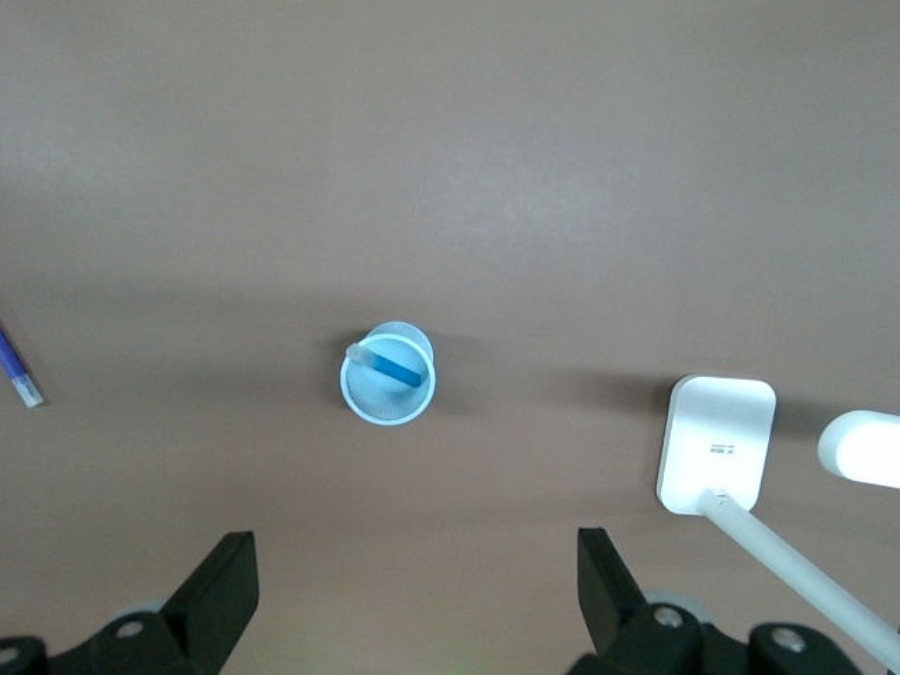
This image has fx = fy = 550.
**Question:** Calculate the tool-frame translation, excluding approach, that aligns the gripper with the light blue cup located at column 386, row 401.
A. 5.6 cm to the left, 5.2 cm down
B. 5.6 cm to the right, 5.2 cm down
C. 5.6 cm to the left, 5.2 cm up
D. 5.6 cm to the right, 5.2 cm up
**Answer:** A

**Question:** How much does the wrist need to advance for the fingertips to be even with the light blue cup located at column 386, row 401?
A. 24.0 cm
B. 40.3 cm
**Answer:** B

